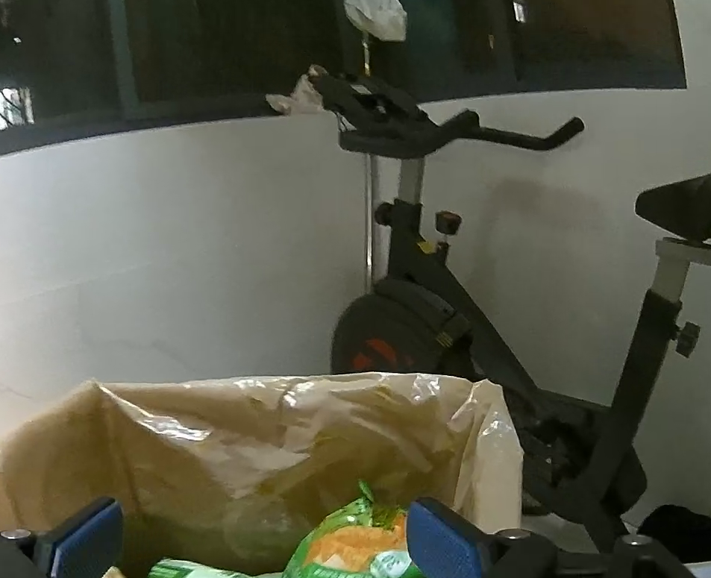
Query: What is the depth value of the lined box seen at x=192, y=449? In m, please. Format: JSON
Result: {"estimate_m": 0.35}
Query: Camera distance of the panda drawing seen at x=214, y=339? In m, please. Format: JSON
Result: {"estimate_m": null}
Query: How far into the scene is the surface at x=242, y=25, counting from the camera? In m, please. Format: JSON
Result: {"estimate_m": 1.41}
Query: What's nearer the camera in this picture, the surface at x=185, y=227 or the surface at x=339, y=176? Format: JSON
Result: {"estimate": "surface at x=185, y=227"}
